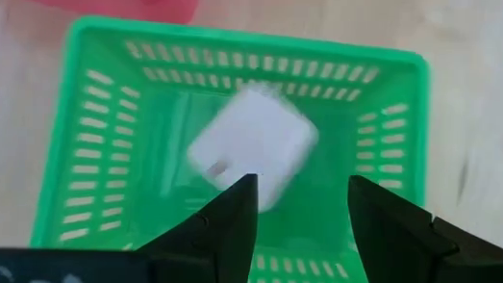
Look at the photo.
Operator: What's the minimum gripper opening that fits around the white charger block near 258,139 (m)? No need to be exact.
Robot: Approx. 0.05 meters.
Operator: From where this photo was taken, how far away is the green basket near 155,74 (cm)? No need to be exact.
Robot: Approx. 16 centimeters.
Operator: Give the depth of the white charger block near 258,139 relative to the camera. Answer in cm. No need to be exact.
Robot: Approx. 15 centimeters.
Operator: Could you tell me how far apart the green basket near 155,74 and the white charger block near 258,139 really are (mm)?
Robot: Approx. 66 millimeters.
